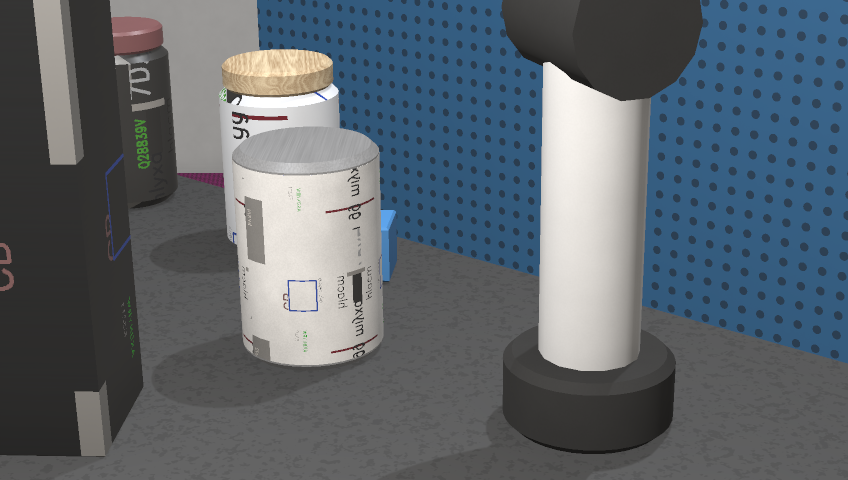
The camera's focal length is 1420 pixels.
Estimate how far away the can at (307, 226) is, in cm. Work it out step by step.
Actual size ≈ 12.5 cm
Opposite edges: (305, 127), (310, 370)
Size in pixels = √((310 − 305)² + (370 − 127)²) = 243 px
Distance = focal length × actual size / size in pixels = 1420 × 12.5 / 243 = 73.0 cm
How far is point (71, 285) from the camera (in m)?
0.611
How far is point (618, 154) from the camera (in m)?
0.603
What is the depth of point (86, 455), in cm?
63.9
